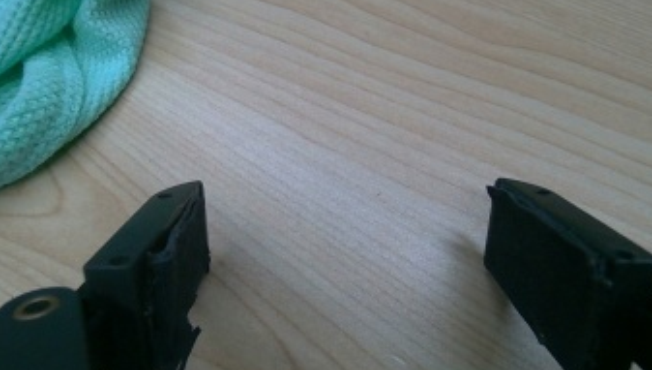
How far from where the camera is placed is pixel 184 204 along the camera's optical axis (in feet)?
0.261

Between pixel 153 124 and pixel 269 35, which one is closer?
pixel 153 124

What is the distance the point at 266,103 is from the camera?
0.426 feet

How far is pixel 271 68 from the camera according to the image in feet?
0.450

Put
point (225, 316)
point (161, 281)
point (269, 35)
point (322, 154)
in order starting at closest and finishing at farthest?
point (161, 281) → point (225, 316) → point (322, 154) → point (269, 35)

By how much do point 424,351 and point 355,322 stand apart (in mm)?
17

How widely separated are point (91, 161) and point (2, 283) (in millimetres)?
38

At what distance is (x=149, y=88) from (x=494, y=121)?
0.355ft

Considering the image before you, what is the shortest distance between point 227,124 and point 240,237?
0.121ft

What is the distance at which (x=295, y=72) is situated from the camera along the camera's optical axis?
13.7cm

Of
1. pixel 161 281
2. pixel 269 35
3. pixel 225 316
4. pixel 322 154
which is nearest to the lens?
pixel 161 281

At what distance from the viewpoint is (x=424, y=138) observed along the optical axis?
125mm

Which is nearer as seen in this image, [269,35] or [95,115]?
[95,115]

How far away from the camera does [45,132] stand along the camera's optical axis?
4.33 inches

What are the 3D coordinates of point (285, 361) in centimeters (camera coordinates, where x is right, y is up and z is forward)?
(-0.9, -3.9, 9.4)

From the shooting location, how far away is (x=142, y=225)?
0.234 feet

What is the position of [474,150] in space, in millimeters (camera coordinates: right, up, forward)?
(43, 10, 124)

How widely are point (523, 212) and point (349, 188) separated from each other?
48 mm

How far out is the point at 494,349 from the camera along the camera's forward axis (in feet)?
0.319

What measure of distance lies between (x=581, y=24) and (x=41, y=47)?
183mm

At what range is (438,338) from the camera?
98mm

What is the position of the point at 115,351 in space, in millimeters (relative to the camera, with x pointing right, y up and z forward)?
(-32, -25, 63)
